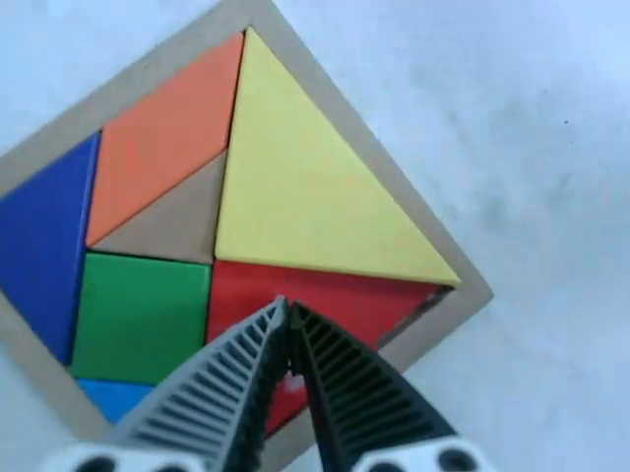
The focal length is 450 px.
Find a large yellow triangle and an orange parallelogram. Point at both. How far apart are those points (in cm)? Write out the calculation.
Large yellow triangle: at (305, 188), depth ≈ 12.9 cm
Orange parallelogram: at (162, 138), depth ≈ 12.6 cm
Difference in the image plane ≈ 4.2 cm
Depth difference = 12.9 − 12.6 = 0.3 cm
Straight-line distance = √(difference in the image plane² + depth difference²) = √(4.2² + 0.3²) = 4.2 cm
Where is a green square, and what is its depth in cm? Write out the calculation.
Pixel: (138, 316)
Edge pixels: (78, 313), (205, 329)
Size in pixels = √((205 − 78)² + (329 − 313)²) = 128 px
Real size ≈ 3.6 cm
Distance = focal length × real size ÷ size in pixels = 450 × 3.6 ÷ 128 = 12.7 cm
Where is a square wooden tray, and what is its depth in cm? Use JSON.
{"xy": [475, 289], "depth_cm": 13.3}
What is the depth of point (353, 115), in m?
0.127
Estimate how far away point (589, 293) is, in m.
0.135
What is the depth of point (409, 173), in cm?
12.9
